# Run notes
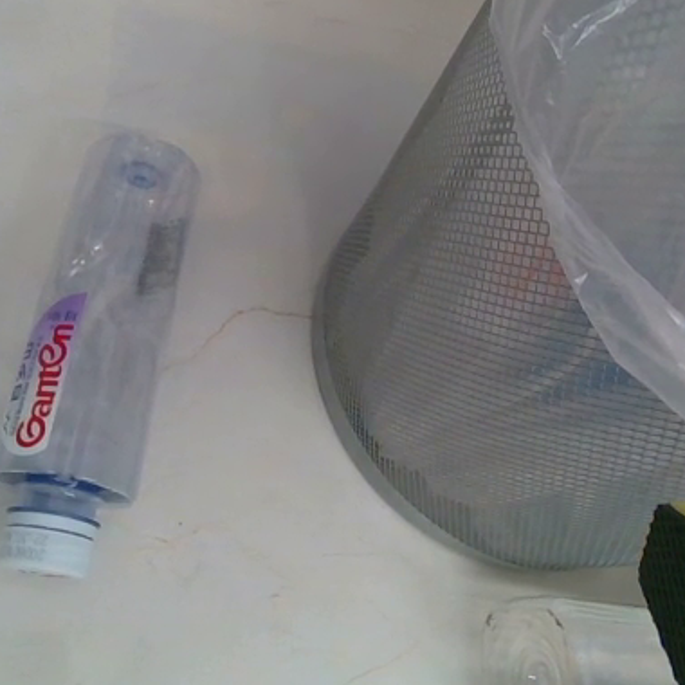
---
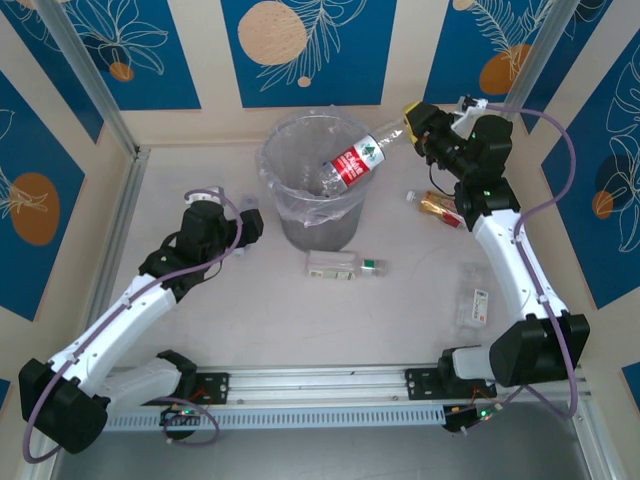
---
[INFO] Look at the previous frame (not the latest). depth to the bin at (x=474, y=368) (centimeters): 26.4
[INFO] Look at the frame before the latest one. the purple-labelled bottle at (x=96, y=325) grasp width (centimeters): 5.2
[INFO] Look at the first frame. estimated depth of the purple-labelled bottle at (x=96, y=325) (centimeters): 27.0
